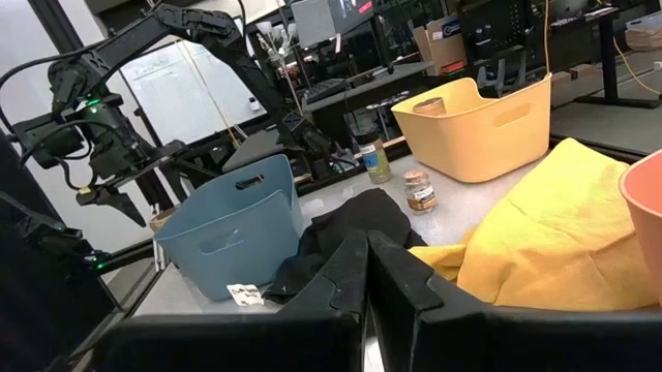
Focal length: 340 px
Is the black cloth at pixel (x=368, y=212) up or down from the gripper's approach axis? In the gripper's frame, the vertical direction toward the black cloth at pixel (x=368, y=212) is down.
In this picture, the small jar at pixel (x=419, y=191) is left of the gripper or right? The answer is right.
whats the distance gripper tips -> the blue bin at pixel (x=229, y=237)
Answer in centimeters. 39.9 centimeters, roughly.
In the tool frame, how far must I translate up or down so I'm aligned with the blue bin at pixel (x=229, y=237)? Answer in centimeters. The TCP, moving up or down in gripper coordinates to center on the blue bin at pixel (x=229, y=237), needs to go 17.6 centimeters down.
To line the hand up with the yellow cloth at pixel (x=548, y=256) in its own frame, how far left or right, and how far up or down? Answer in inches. It's 6.2 inches to the right and 3.5 inches down.
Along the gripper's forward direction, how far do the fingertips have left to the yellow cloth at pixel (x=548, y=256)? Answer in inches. 5.2 inches ahead.
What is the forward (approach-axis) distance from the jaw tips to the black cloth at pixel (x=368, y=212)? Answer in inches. 12.5 inches in the pointing direction.
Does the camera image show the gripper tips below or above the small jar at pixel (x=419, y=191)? In the camera image, the gripper tips are below the small jar at pixel (x=419, y=191).
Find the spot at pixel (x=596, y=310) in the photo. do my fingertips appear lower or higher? The fingertips are higher in the photo.
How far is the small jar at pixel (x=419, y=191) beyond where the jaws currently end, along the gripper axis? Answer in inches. Close to 14.3 inches.
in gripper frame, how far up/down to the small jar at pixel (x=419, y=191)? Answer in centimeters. The gripper's vertical error to the small jar at pixel (x=419, y=191), expressed in its own frame, is 12.4 centimeters down.
